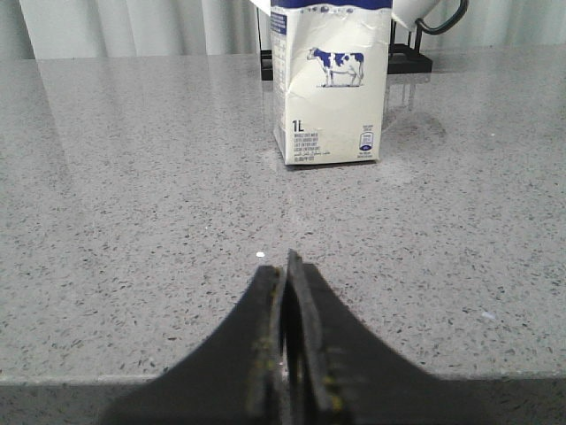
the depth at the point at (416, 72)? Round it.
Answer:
0.58 metres
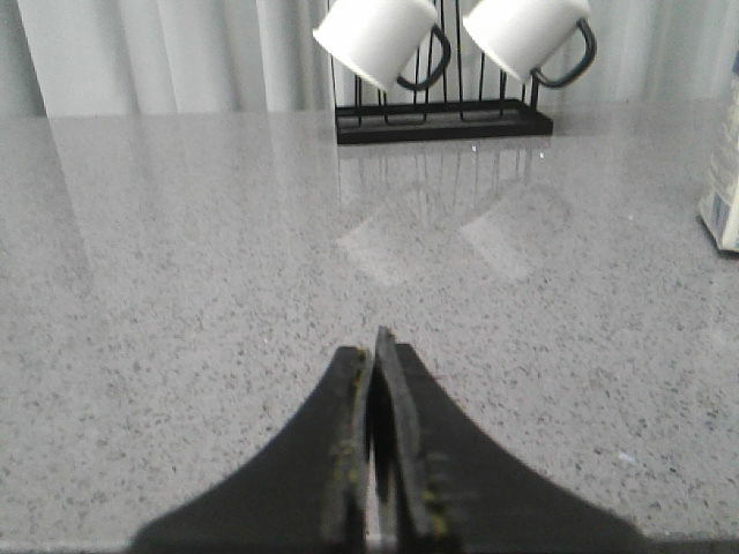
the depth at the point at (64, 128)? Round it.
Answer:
0.67 metres
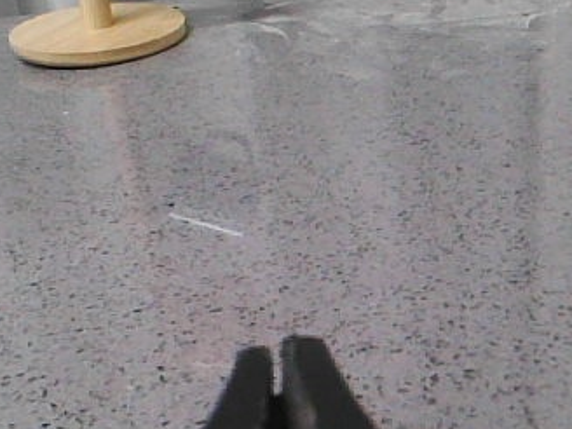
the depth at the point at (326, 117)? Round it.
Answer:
0.42 metres
